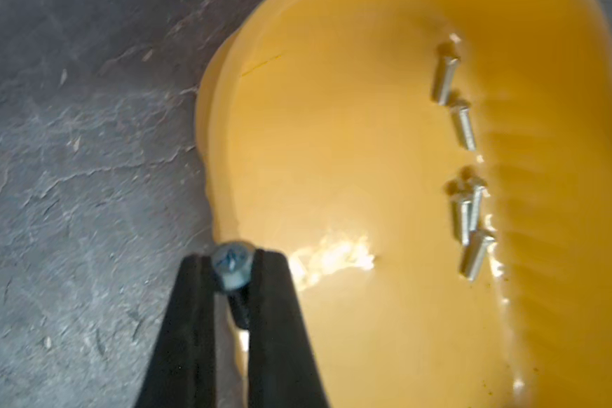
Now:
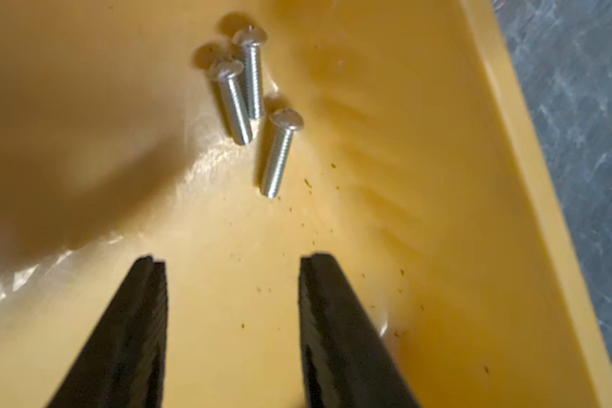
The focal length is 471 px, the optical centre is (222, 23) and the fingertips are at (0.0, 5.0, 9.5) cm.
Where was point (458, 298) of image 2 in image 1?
[586, 389]
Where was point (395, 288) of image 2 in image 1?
[528, 383]
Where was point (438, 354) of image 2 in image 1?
out of view
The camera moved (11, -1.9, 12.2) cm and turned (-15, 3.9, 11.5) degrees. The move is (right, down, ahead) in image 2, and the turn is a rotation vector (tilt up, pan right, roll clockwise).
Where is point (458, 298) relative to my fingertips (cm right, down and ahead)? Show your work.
Match in image 1: (586, 389)
Lens distortion: small, but non-square pixels can throw off triangulation
Depth: about 13.0 cm
Right of the camera: about 6.5 cm
Down from the camera: about 7.1 cm
From the fingertips = (right, down, depth) - fingertips = (6.5, 7.1, 13.0) - (0.0, 5.0, 9.5) = (6.5, 2.1, 3.5) cm
Is that point where the fingertips would close? no
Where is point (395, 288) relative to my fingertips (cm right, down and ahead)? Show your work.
Match in image 1: (528, 383)
Lens distortion: small, but non-square pixels can throw off triangulation
Depth: about 15.3 cm
Right of the camera: about 5.6 cm
Down from the camera: about 8.1 cm
From the fingertips = (right, down, depth) - fingertips = (5.6, 8.1, 15.3) - (0.0, 5.0, 9.5) = (5.6, 3.1, 5.8) cm
Is that point where the fingertips would close? no
